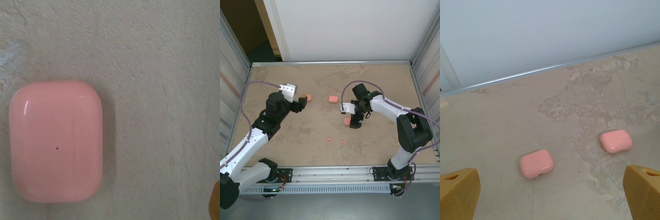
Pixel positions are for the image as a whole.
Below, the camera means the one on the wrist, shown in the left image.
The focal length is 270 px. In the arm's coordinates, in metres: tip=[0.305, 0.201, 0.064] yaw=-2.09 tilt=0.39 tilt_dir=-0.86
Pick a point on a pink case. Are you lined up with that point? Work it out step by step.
Pink case: at (55, 141)
Where the gripper would land: (64, 157)
Error right in the image ≈ -0.004 m
Error up in the image ≈ 0.008 m
Image right, in the arm's axes = (cos(yaw), sin(yaw)) = (cos(-2.09), sin(-2.09)) = (-0.496, -0.868)
Image up, in the arm's axes = (-sin(yaw), cos(yaw)) = (0.868, -0.496)
Move = error right · image right + error up · image up = -0.004 · (-0.496, -0.868) + 0.008 · (0.868, -0.496) = (0.009, 0.000) m
New position = tip + move = (0.305, 0.201) + (0.009, 0.000) = (0.314, 0.201) m
Length of the move = √(0.009² + 0.000²) = 0.009 m
Lined up (within 0.02 m)? 0.009 < 0.02, so yes
